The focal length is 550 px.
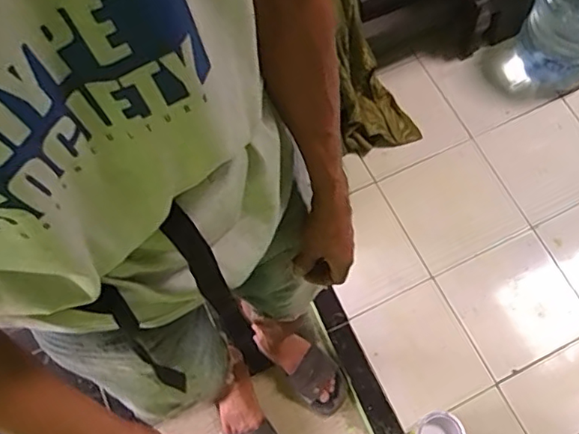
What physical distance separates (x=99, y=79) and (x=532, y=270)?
51.96 inches

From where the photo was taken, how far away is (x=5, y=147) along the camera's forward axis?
24.8 cm

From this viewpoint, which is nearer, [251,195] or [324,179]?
[251,195]

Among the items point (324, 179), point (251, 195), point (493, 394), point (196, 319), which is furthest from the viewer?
point (493, 394)

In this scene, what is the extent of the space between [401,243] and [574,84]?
742mm

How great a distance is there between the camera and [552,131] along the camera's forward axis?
153.1 cm

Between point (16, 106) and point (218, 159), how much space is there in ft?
0.44

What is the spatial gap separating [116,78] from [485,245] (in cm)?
128.6

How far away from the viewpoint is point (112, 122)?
0.30m

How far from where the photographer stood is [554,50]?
1399 millimetres

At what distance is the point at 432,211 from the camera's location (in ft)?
4.79

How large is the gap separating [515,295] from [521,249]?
13.6cm

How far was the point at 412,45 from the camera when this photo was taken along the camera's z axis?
1634 mm

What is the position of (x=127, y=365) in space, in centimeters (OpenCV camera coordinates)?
(-17.0, 16.1, 60.5)

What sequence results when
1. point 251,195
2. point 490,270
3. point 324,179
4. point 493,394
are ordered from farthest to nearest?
point 490,270 > point 493,394 > point 324,179 > point 251,195

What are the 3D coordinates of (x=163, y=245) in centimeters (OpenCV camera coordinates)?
(-9.7, 2.4, 45.5)

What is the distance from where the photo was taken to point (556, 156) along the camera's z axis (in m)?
1.50

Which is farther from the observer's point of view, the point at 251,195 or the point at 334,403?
the point at 334,403

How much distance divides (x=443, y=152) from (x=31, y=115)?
140.0 centimetres

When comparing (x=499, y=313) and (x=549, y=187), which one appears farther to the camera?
(x=549, y=187)

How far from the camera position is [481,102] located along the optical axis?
159.2cm

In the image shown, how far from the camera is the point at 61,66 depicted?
25.8 cm

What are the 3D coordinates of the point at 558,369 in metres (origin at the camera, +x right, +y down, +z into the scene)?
(0.660, 0.372, 1.245)
